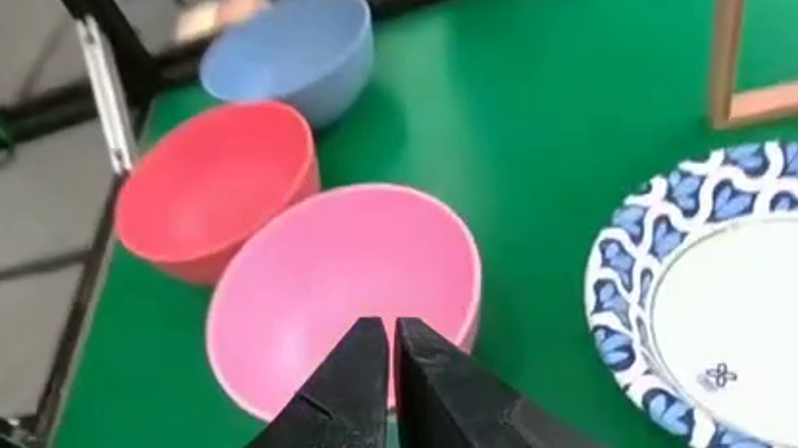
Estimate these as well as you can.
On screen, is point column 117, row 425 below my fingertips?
Yes.

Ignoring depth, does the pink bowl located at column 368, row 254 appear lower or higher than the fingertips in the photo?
In the photo, the pink bowl located at column 368, row 254 appears higher than the fingertips.

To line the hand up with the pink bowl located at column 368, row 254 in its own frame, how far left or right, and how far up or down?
Move the gripper 0.3 inches right and 3.4 inches down.

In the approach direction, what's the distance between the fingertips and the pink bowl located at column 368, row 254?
I'd say 11.1 inches.

